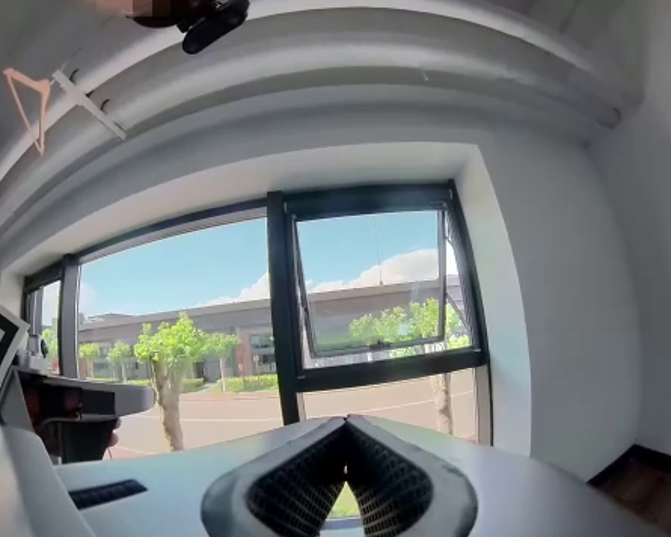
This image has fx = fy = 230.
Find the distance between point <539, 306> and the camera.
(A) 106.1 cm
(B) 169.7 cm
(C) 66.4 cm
C
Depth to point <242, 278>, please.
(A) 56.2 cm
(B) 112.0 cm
B
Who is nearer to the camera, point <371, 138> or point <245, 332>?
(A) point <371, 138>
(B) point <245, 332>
A
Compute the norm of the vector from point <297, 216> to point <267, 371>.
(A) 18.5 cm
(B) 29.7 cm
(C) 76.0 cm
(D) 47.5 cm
C
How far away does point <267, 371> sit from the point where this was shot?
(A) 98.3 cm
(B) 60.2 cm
A
